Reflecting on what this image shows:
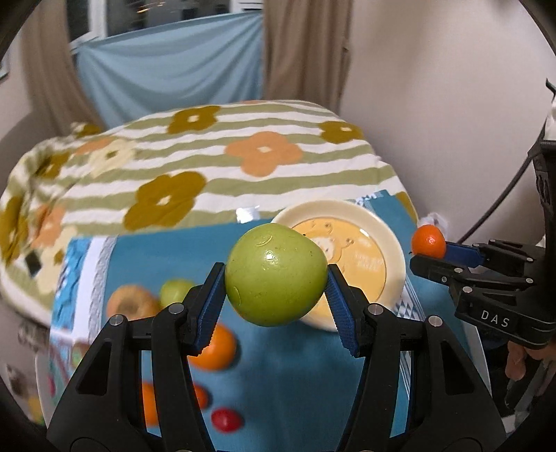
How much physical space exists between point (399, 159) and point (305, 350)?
96.6 cm

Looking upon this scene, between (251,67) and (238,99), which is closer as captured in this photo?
(251,67)

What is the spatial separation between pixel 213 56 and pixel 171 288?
4.612 ft

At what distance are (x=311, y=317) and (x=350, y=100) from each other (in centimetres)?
130.4

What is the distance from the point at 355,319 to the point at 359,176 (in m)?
0.701

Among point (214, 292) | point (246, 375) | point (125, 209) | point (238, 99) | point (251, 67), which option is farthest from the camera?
point (238, 99)

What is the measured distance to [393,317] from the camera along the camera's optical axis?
0.066m

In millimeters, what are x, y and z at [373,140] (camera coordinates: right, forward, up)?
(531, 1038, 398)

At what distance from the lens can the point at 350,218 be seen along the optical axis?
0.330m

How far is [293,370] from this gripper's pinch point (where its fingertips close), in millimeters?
158

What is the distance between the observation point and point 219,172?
69.0cm

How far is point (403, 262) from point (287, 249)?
237mm

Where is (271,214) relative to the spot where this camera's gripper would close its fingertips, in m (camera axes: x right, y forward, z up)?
(-0.014, 0.470, 0.034)

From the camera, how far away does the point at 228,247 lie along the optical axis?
0.304 m

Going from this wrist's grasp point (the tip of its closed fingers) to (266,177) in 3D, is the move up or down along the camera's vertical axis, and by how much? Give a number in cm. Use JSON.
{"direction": "up", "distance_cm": 15.2}

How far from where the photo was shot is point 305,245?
104mm

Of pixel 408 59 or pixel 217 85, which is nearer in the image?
pixel 408 59

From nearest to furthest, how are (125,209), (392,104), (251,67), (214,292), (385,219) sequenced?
(214,292) → (385,219) → (125,209) → (392,104) → (251,67)

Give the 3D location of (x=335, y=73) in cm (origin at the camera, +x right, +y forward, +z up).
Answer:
(37.7, 111.3, 88.9)

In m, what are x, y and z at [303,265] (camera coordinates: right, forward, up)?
(0.013, 0.097, -0.024)

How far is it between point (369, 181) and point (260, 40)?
114.6 centimetres

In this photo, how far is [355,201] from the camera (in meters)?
0.392

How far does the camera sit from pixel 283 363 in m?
0.200

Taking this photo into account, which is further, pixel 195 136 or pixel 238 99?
pixel 238 99

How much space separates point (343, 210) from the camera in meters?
0.330

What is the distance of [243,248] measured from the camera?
0.325ft

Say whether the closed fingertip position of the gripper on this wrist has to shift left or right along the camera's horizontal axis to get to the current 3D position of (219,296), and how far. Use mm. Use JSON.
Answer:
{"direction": "left", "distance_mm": 27}
